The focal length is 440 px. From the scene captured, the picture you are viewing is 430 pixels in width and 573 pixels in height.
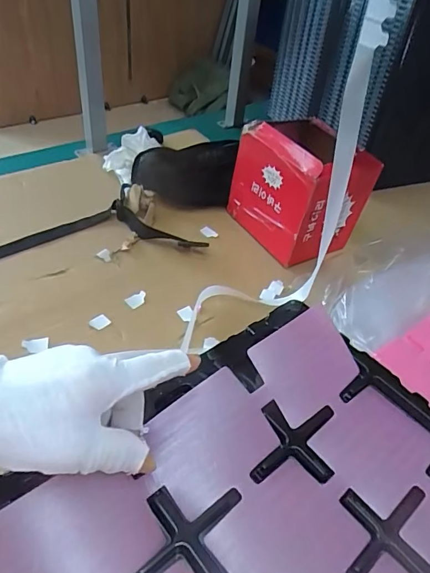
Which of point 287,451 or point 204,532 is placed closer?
point 204,532

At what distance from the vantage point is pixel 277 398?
337mm

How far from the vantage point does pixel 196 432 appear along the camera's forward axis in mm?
307

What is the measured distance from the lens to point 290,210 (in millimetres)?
558

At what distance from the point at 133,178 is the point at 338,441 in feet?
1.653

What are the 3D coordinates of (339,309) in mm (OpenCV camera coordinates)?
(136, 25, 482)

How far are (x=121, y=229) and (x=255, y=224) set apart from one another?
0.188 metres

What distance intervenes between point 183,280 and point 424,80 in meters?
0.465

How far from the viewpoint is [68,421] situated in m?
0.234

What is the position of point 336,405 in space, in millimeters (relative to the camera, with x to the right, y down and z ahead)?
(97, 95, 350)

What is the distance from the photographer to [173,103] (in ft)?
7.424

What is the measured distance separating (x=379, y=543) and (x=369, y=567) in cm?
1.8

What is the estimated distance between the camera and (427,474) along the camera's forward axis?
31.6 cm

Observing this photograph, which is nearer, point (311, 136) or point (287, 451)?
point (287, 451)

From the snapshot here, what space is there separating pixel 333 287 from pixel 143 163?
0.356m

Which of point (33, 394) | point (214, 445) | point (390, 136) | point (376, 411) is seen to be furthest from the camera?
point (390, 136)

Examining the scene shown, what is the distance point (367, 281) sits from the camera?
0.498m

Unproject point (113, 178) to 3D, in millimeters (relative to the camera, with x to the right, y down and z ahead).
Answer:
(-161, -173, 701)

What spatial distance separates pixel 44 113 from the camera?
2075mm

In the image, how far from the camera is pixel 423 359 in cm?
48.4

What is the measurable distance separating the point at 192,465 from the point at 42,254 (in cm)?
37.6

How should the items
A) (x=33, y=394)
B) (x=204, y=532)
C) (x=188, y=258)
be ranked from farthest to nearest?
(x=188, y=258) → (x=204, y=532) → (x=33, y=394)

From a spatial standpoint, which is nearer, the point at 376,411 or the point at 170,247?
the point at 376,411
